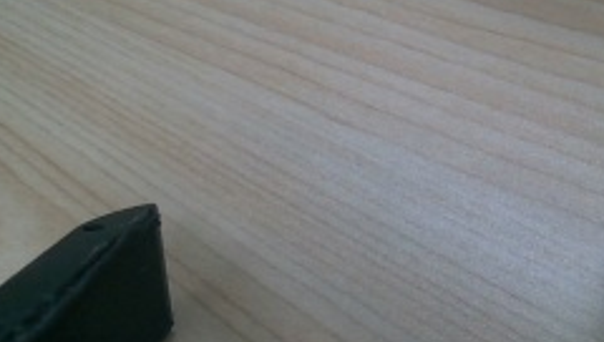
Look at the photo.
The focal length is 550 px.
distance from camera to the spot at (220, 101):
13cm
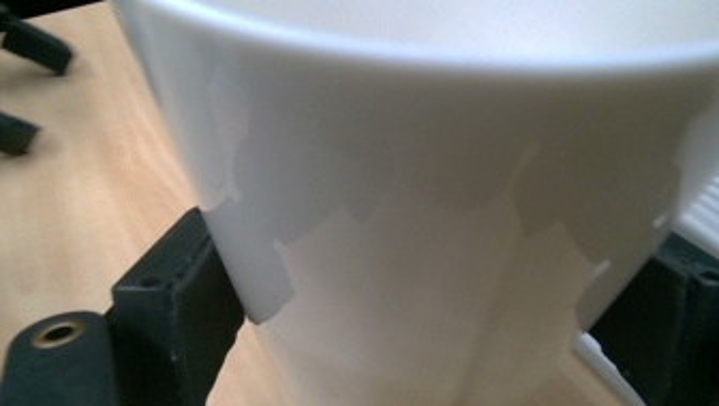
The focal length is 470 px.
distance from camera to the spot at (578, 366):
19cm
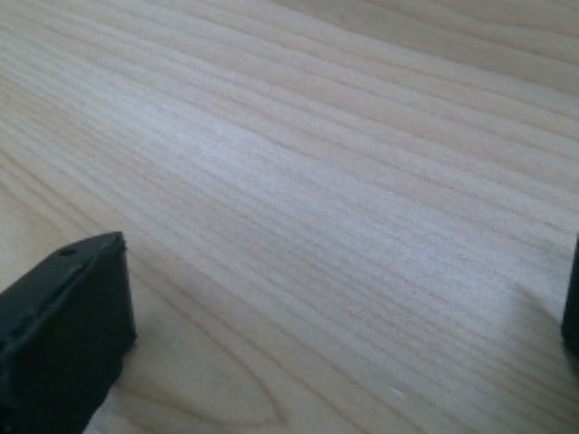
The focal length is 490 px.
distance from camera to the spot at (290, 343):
10cm
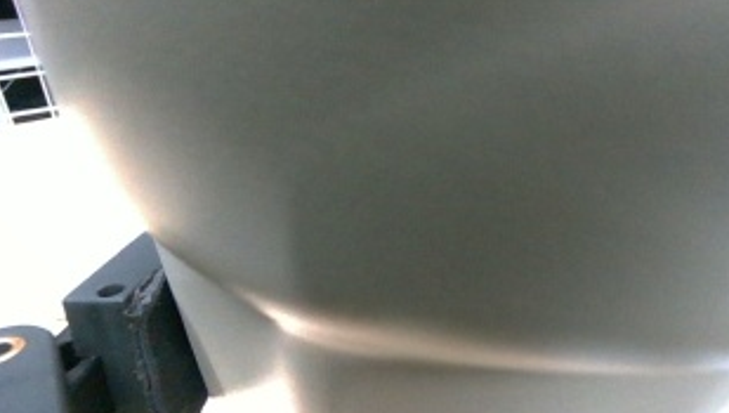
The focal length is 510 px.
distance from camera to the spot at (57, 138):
48cm
